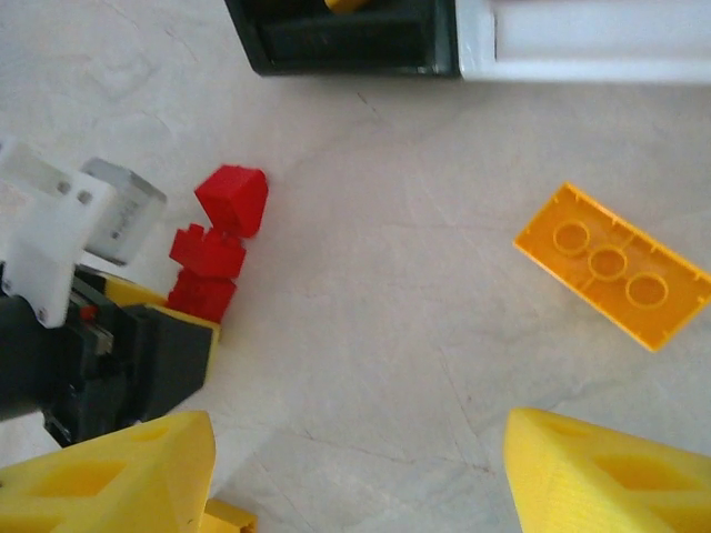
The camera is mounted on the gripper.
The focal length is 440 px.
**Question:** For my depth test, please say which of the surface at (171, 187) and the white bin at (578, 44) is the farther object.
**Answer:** the surface at (171, 187)

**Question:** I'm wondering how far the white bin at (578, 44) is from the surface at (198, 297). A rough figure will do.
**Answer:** 0.23 meters

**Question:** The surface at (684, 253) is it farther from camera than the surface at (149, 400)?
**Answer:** no

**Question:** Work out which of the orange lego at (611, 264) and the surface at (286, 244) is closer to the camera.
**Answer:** the orange lego at (611, 264)

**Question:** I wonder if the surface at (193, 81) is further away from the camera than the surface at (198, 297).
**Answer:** yes

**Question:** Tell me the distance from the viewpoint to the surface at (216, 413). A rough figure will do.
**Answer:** 0.28 meters

